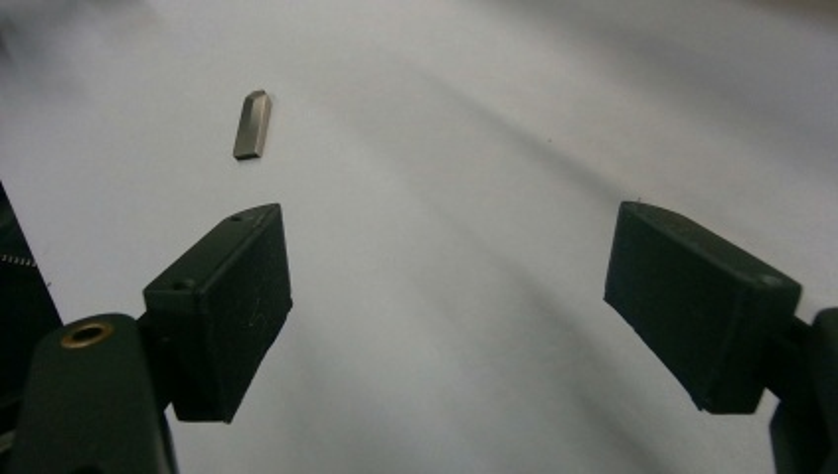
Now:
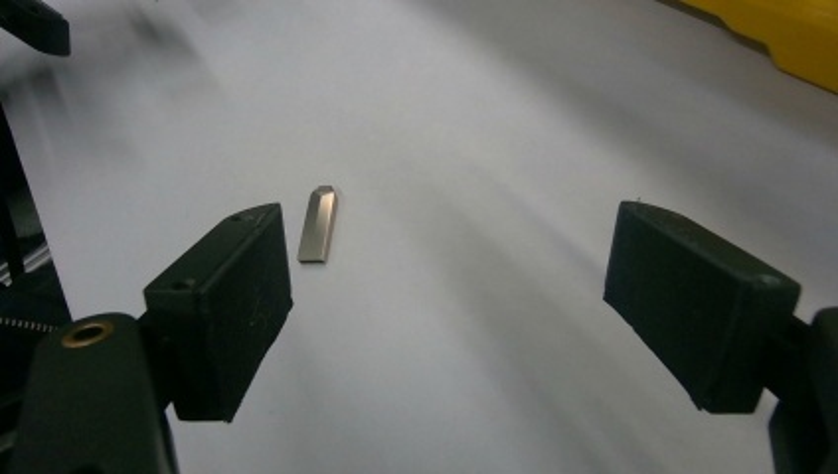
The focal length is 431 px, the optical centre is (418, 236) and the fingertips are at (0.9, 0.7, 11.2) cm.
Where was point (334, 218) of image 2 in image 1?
[267, 118]
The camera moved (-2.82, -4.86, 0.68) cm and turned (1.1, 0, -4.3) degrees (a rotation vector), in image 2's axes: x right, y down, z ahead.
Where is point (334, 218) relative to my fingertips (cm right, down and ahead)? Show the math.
Match in image 1: (267, 118)
Lens distortion: small
Corrected for the turn = (267, 118) rotated by (-1.1, 0, 4.3) degrees = (277, 116)
Shift in y = 116 - 218 = -102 px
Pixels from centre = 116 - 236 = -120 px
Depth = (focal length · move down - pixels from centre · move ahead) / shift = (431 · (-4.86) - (-120) · 0.68) / (-102) = (-2094.66 - (-81.6)) / (-102) = -2013.06 / (-102) = 19.7 cm
Right of the camera = (x - centre x) · depth / focal length = (334 - 418) · 19.7 / 431 = -3.8 cm
Down from the camera = (y - centre y) · depth / focal length = (218 - 236) · 19.7 / 431 = -0.8 cm
Offset = (right, down, depth) - fingertips = (-3.8, -0.8, 19.7) - (0.9, 0.7, 11.2) = (-4.7, -1.5, 8.5) cm
Between the fingers? no
